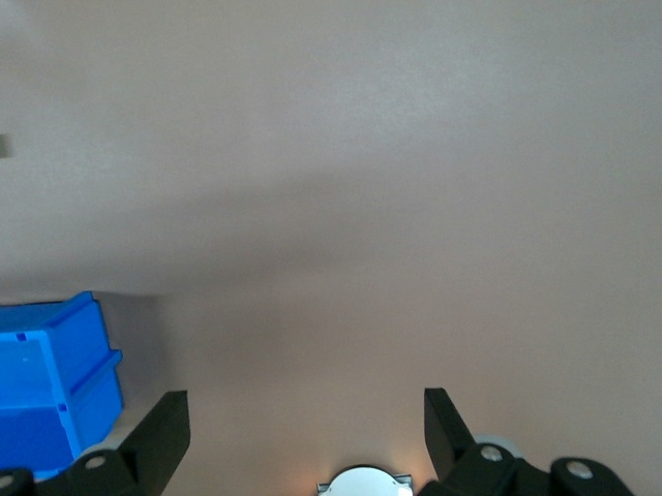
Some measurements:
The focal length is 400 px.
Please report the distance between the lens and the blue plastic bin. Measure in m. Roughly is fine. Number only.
0.58
